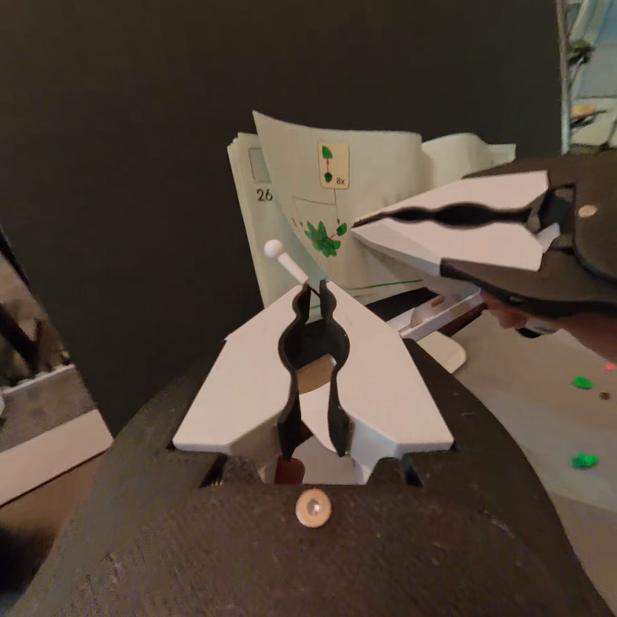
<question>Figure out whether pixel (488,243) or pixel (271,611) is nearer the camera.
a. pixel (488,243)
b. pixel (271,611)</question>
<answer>b</answer>
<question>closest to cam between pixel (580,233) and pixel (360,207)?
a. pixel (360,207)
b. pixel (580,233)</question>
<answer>b</answer>
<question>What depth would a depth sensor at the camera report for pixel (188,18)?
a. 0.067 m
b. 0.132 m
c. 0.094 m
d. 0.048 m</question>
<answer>b</answer>
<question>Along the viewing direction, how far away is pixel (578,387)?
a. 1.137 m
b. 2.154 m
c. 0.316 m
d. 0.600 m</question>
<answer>c</answer>
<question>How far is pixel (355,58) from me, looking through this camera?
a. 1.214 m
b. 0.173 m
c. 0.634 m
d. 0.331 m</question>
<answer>b</answer>
